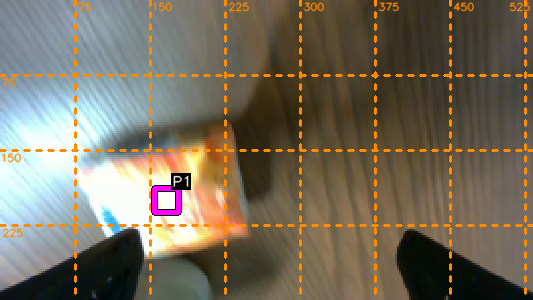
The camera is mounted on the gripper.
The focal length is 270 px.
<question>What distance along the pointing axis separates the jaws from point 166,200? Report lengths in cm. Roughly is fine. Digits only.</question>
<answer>3</answer>
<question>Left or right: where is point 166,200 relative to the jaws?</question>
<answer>left</answer>
